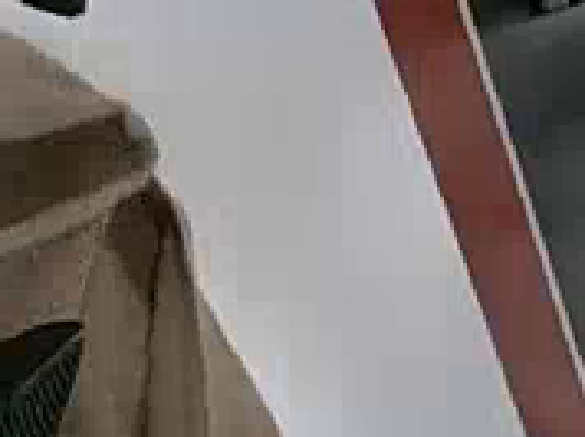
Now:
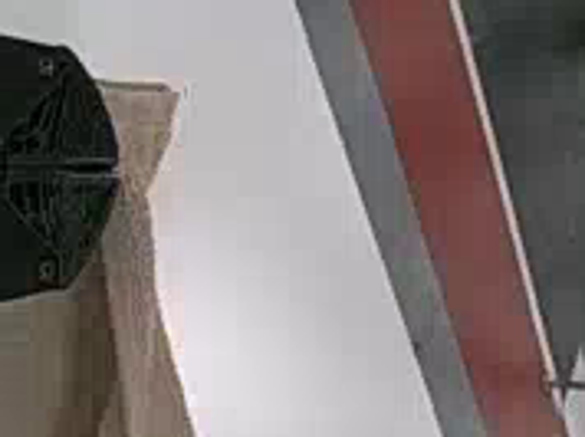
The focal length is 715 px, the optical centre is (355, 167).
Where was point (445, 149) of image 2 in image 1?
[483, 213]
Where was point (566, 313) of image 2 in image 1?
out of view
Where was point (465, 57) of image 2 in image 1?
[498, 124]
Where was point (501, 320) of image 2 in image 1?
[550, 393]
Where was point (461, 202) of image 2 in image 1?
[502, 267]
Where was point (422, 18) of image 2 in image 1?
[453, 81]
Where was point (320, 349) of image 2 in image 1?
[416, 373]
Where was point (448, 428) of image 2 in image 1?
out of view
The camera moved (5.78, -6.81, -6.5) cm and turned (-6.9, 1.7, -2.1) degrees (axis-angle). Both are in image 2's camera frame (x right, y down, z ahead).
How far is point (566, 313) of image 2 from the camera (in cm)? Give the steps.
In image 1: out of view, so can't triangulate
Depth by eye ≈ 422.5 cm
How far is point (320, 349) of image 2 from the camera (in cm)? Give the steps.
In image 1: (416, 373)
Lens distortion: small
Without the rotation = (416, 373) rotated by (6.9, -1.7, 2.1) degrees = (387, 284)
Shift in x = 387 − 320 = 67 px
Pixels from centre = 387 − 355 = 32 px
Depth = (focal length × move right − pixels from centre × move ahead) / shift = (715 × 5.78 − 32 × (-6.5)) / 67 = (4132.7 − (-208)) / 67 = 4340.7 / 67 = 64.8 cm
